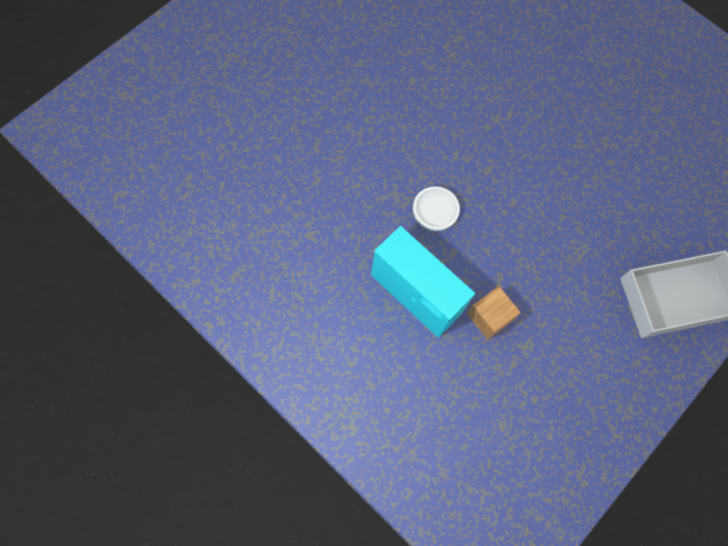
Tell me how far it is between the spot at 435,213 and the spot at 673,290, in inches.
15

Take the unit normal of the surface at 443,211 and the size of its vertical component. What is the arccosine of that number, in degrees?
1

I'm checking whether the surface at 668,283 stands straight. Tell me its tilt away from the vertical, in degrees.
90

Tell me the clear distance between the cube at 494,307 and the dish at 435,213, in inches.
5

